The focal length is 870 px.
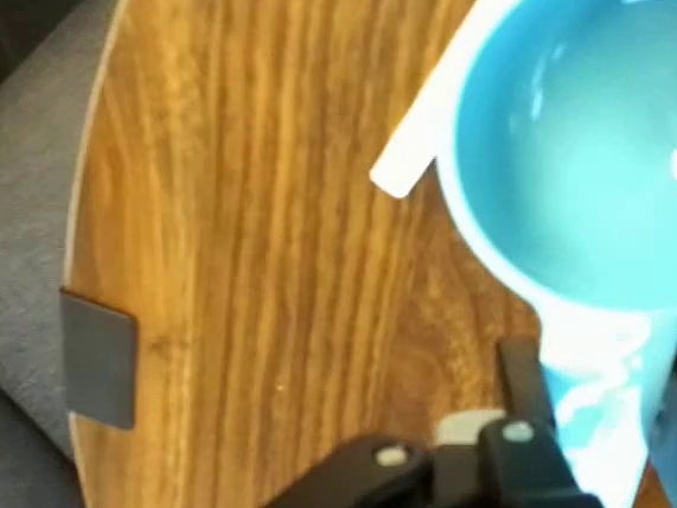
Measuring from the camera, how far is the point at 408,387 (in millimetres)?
265

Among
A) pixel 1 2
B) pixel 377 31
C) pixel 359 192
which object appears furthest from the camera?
pixel 1 2

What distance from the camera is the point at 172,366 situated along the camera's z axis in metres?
0.297

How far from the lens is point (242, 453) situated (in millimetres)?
304

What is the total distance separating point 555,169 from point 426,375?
120 millimetres

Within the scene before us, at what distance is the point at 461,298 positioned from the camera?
24.4 cm

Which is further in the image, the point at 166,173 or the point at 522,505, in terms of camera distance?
the point at 166,173

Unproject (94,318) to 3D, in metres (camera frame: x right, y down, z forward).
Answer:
(-0.079, 0.022, 0.296)

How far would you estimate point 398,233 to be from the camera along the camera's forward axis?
24.2cm

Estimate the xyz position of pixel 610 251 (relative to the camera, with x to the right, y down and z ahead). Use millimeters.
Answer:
(48, -1, 150)

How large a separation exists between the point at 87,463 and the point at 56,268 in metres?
0.920

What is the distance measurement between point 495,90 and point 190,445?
0.210 metres

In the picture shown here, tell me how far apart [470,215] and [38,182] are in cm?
109.9

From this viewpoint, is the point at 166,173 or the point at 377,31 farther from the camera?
the point at 166,173

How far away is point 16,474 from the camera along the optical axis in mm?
1327

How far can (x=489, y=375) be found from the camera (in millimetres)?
252

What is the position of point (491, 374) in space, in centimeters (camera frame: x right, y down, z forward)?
(4.5, 3.6, 25.2)

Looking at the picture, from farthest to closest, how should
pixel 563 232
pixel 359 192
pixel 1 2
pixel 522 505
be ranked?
pixel 1 2 → pixel 359 192 → pixel 563 232 → pixel 522 505

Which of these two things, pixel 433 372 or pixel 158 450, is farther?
pixel 158 450

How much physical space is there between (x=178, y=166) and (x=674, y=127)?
153 millimetres

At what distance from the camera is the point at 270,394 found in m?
0.286

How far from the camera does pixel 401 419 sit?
0.891 ft

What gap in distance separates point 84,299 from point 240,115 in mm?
92
